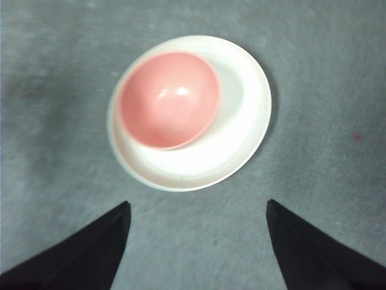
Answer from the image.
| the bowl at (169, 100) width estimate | 0.125 metres. |
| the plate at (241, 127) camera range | 0.338 metres. |
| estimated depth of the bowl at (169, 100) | 0.374 metres. |
